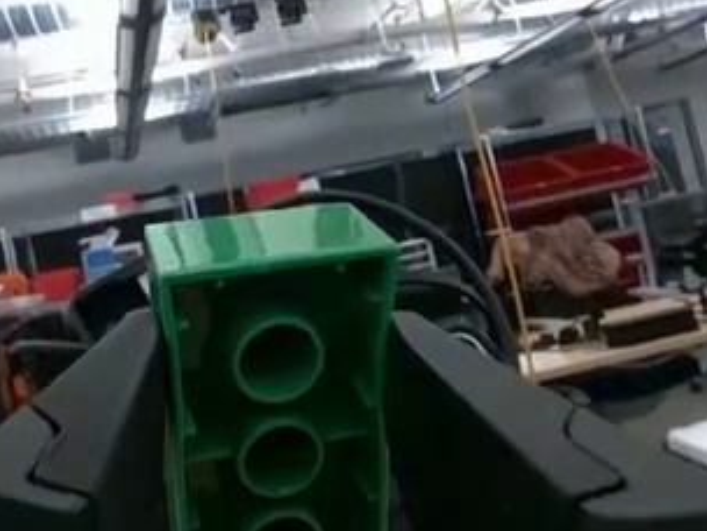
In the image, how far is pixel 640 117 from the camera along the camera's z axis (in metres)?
5.396

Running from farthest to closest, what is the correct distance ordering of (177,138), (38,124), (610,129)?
(610,129) > (177,138) > (38,124)

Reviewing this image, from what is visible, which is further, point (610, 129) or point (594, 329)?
point (610, 129)

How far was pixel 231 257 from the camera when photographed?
94 millimetres

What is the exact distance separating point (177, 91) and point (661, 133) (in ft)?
10.512

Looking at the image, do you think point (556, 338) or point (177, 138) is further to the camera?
point (177, 138)

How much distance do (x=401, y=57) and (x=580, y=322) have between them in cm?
249.2

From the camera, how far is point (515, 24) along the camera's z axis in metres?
5.063

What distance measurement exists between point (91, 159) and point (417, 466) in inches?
192.84

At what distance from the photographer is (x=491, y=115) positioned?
17.116 feet

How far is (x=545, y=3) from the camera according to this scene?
5.017 metres

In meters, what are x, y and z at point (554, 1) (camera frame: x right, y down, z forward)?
(1.255, -1.692, 5.042)

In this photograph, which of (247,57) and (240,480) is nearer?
(240,480)

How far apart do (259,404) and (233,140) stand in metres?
4.858

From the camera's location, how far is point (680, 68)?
551.0cm

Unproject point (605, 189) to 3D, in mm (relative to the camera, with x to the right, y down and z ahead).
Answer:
(1291, -408, 4276)

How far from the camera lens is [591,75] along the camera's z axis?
5.411 m

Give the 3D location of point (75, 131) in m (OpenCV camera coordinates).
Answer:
(-1.775, -0.855, 4.574)

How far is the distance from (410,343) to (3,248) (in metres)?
4.681

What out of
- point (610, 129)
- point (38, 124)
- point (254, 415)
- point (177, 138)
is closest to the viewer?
point (254, 415)

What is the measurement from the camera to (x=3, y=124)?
4306mm

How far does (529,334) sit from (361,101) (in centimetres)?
252.6

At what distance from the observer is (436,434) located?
88 millimetres
